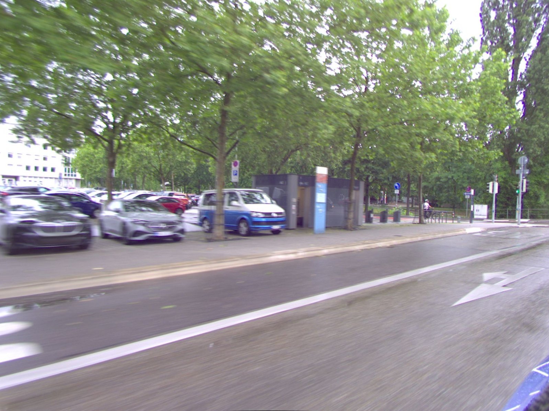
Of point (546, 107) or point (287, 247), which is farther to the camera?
point (546, 107)

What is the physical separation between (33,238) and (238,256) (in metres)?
4.84

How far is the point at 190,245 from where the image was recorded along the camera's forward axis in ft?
33.5

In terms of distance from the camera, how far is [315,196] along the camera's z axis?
14.5 meters

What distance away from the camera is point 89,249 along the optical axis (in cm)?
927

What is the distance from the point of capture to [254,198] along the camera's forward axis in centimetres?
1571

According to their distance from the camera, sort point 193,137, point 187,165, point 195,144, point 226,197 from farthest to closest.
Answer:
point 187,165 → point 195,144 → point 193,137 → point 226,197

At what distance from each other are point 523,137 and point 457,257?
94.5 ft

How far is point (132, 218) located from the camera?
1044 cm

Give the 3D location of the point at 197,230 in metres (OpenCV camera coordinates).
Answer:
(-3.87, 1.22, 17.13)

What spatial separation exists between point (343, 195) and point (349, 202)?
5.81 feet

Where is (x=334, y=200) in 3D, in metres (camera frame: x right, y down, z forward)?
(3.22, -0.27, 18.50)

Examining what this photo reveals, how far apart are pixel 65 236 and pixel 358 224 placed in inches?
604

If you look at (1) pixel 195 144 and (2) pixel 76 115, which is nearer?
(2) pixel 76 115

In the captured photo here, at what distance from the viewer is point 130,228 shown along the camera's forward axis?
33.8 feet

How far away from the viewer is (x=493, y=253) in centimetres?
1019

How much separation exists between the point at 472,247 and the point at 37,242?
12.7m

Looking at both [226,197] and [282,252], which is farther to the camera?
[226,197]

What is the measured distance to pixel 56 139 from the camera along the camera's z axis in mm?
18518

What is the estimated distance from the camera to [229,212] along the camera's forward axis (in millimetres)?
14251

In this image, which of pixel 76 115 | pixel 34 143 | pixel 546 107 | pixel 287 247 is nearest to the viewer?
pixel 287 247

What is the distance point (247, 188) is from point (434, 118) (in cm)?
778

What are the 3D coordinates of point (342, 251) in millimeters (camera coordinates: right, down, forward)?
(2099, 1371, 10575)
